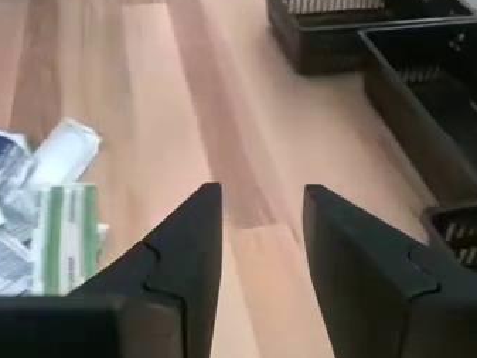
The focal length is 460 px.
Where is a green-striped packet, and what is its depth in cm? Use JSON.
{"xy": [67, 241], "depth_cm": 25.1}
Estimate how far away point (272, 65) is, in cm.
39.0
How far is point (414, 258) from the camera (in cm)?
6.9
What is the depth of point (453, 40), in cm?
36.2
